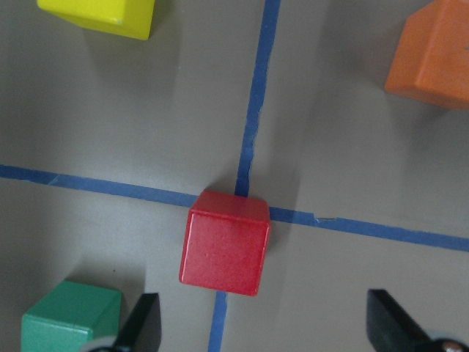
can see the small matte red cube:
yes
